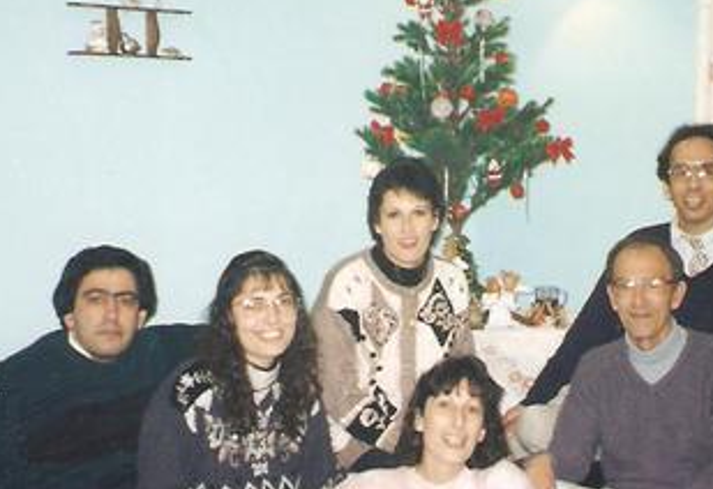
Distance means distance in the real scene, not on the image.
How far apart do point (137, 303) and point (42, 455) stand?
389 mm

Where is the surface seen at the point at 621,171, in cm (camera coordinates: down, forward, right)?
(-27, 445, 98)

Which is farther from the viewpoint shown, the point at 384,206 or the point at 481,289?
the point at 481,289

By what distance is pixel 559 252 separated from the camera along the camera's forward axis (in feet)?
15.4

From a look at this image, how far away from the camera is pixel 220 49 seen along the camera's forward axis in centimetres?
400

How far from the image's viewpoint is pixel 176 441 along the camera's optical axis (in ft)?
8.54

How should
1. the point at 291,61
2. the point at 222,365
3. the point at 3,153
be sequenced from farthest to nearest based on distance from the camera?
the point at 291,61
the point at 3,153
the point at 222,365

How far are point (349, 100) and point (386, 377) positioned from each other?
159cm

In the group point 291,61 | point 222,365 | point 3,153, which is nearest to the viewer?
point 222,365

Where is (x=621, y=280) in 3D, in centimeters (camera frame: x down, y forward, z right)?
(9, 289, 64)

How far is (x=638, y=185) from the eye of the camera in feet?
14.4

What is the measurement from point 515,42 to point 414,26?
0.54 metres

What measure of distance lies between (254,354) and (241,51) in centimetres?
166

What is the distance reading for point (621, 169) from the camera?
175 inches

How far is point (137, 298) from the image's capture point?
9.09 ft

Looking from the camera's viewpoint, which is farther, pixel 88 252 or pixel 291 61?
pixel 291 61

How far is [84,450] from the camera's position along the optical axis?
273 centimetres

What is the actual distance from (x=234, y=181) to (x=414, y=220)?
1212 millimetres

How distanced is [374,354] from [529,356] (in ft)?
3.40

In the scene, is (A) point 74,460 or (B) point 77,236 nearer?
(A) point 74,460

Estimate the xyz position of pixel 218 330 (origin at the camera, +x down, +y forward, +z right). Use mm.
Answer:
(190, 2676, -303)

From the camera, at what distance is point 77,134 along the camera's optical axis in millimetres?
3620

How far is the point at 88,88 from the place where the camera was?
363 cm
